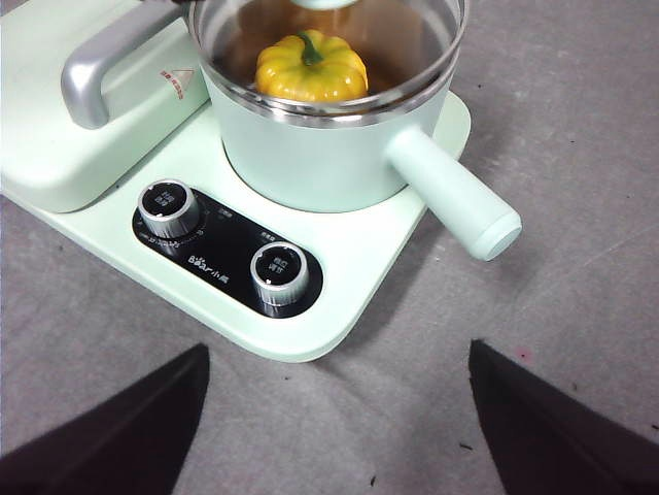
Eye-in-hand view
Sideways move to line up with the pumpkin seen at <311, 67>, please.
1.8 centimetres to the left
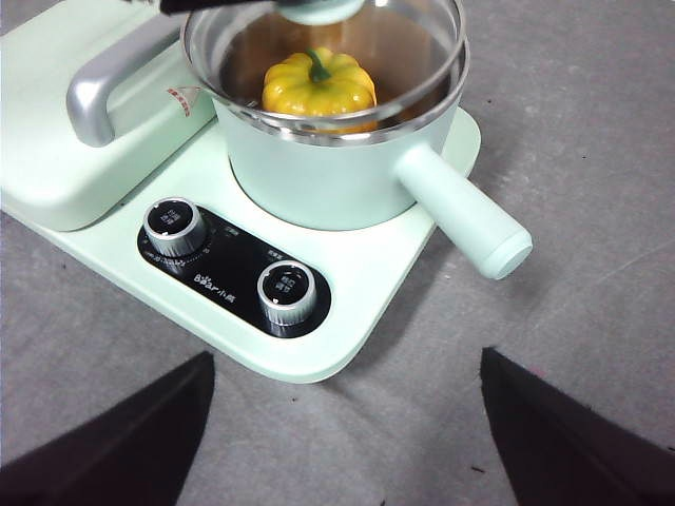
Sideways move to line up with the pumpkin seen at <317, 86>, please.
1.9 centimetres to the left
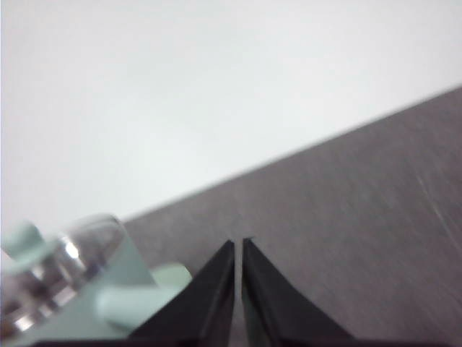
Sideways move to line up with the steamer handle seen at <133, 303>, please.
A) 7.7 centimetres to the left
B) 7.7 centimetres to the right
A)
